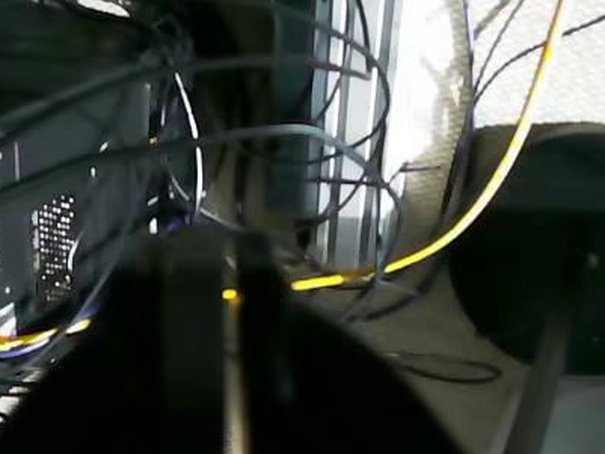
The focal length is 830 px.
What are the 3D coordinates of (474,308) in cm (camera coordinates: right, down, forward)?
(15.1, 7.5, 75.5)

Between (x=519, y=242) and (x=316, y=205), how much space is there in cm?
17.5

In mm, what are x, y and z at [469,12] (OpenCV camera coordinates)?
(126, -162, 684)

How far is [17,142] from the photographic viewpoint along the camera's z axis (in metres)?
0.564

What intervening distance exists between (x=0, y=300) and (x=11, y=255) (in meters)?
0.034

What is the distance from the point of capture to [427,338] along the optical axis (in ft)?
2.609

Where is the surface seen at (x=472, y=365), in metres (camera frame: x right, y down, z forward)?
(0.158, 0.133, 0.789)

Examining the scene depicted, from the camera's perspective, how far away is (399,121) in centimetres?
73.4

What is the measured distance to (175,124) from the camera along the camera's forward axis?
0.747 metres

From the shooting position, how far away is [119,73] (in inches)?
25.96

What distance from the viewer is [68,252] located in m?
0.648

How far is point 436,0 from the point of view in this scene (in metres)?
0.689

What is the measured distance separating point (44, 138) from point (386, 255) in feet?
1.056

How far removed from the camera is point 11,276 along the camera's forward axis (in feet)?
1.928

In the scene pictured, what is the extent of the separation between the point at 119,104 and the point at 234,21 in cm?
13.8

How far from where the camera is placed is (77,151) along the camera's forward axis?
0.632 metres
